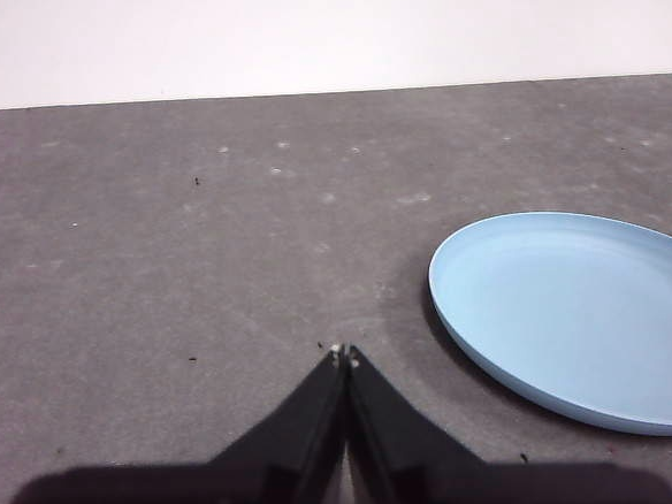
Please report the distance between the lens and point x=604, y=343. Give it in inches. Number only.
12.0
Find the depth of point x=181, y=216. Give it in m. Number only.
0.441
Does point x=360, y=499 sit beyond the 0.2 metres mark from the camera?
no
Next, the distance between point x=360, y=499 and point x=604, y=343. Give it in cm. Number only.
25.3
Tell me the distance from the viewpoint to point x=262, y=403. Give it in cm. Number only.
27.0
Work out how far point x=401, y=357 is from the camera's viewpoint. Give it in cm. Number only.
30.0
